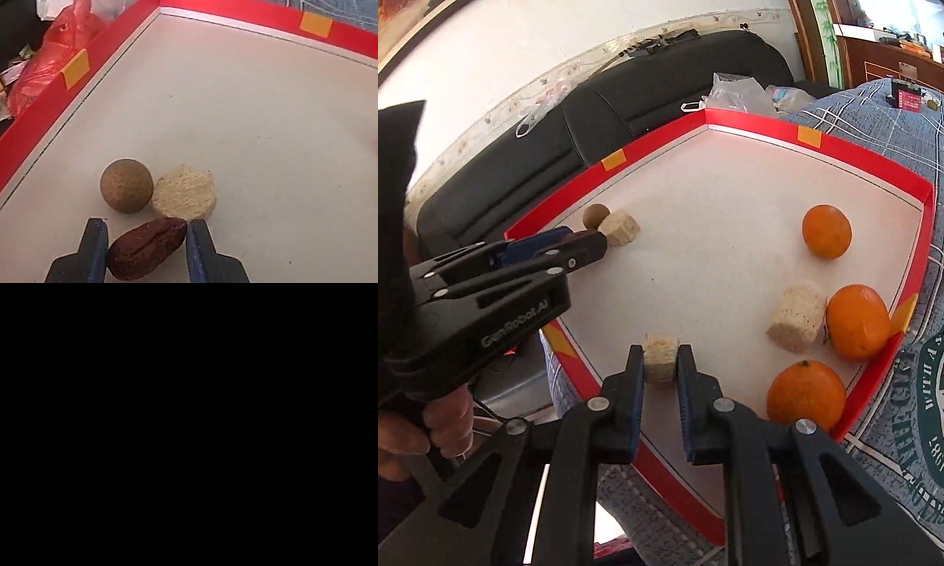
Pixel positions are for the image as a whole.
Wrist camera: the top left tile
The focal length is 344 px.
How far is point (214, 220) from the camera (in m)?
0.142
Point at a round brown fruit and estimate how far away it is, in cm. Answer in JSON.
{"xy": [126, 186], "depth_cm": 13.4}
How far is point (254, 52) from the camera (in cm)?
23.5
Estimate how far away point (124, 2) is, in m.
0.654
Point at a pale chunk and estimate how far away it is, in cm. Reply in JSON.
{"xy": [185, 192], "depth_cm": 13.1}
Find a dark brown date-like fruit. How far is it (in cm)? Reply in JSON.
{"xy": [145, 256], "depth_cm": 10.9}
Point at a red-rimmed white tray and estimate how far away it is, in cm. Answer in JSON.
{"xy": [359, 37], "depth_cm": 22.7}
